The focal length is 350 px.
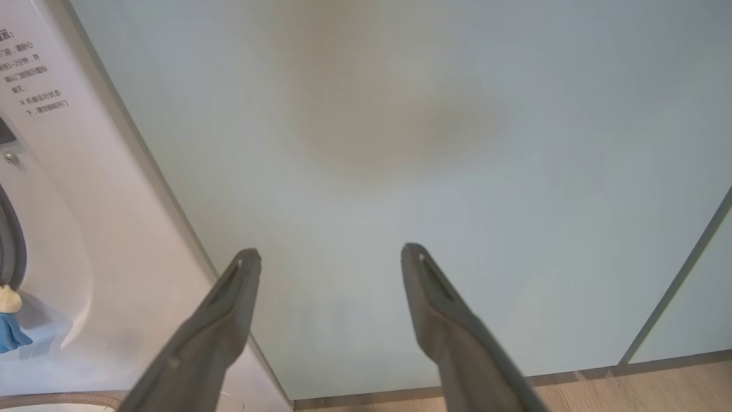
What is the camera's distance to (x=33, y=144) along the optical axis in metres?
0.186

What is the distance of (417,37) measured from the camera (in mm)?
182

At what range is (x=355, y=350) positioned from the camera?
364 mm

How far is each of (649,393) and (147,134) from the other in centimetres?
64.7

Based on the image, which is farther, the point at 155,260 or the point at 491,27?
the point at 155,260

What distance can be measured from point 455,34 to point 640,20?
0.098 metres

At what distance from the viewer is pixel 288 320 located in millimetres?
320

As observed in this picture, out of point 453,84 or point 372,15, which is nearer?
point 372,15

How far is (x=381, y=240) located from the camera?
0.268 meters

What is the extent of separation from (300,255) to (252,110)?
122 millimetres

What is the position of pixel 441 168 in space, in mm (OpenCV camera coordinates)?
(49, -24, 233)

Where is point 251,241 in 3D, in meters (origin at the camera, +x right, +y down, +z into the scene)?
(-0.088, 0.028, 0.254)

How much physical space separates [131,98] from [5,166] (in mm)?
132

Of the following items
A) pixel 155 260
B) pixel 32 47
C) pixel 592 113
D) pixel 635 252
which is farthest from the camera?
pixel 635 252

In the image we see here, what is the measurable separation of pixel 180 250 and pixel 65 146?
10.3cm

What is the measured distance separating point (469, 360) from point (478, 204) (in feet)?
0.651

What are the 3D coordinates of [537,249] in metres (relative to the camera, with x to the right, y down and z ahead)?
(0.138, 0.036, 0.291)

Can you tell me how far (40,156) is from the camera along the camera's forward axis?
19.2 cm

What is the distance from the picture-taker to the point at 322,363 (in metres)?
0.373

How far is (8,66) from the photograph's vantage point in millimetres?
160

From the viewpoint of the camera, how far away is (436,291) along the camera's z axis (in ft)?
0.278

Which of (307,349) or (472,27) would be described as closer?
(472,27)

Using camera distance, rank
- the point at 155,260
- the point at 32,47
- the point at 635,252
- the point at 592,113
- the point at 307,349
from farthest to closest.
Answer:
the point at 307,349 > the point at 635,252 > the point at 155,260 > the point at 592,113 > the point at 32,47
